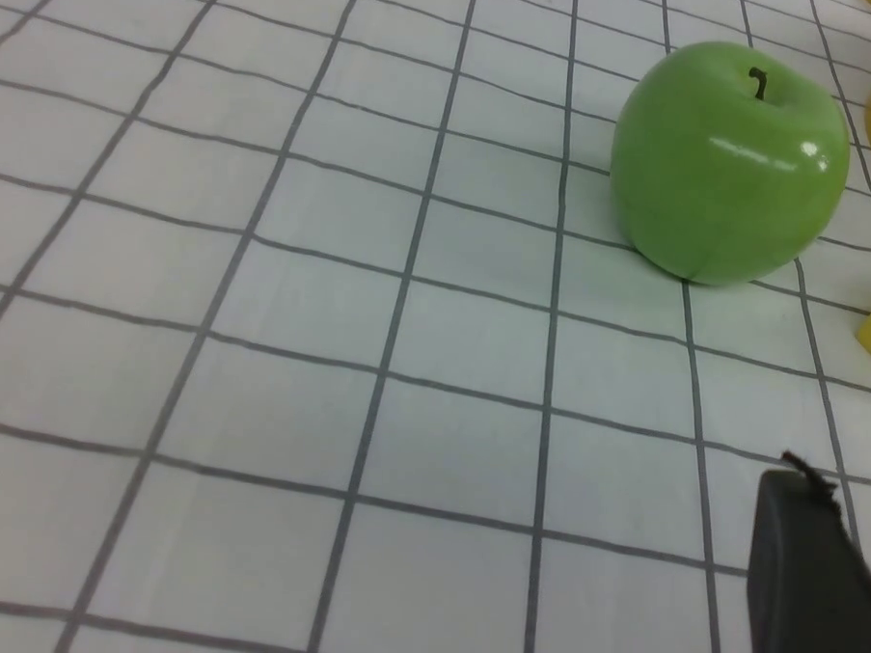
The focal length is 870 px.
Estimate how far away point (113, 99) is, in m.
0.28
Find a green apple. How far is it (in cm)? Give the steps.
Position in the image: (729, 148)
Opposite edges: (663, 268), (784, 65)
Apparent size = √((784 - 663)² + (268 - 65)²) = 236 px
True size ≈ 7.7 cm
Depth = focal length × true size / apparent size = 870 × 7.7 / 236 = 28.4 cm
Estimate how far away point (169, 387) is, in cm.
21.9
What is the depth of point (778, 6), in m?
0.50
